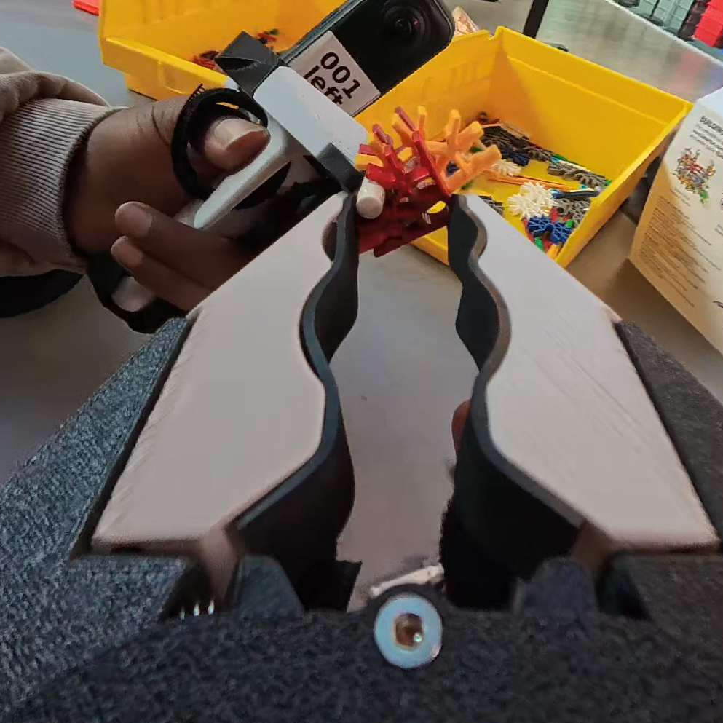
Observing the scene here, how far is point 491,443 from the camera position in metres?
0.076

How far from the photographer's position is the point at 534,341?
0.292ft

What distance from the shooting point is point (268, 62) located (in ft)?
0.592

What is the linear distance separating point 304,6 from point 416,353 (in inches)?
20.86

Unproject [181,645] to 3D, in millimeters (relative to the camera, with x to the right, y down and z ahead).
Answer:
(-15, 23, 58)

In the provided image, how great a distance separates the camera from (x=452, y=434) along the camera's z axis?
0.326 metres

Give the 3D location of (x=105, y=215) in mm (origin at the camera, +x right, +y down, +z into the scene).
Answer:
(-110, -66, 259)

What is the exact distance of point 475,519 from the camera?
8.3 cm

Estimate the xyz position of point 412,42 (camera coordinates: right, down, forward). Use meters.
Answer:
(0.025, -0.154, 0.256)

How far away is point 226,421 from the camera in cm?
8.1

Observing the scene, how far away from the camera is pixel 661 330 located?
1.371ft

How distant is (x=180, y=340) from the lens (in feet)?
0.306

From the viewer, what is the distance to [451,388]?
13.72 inches
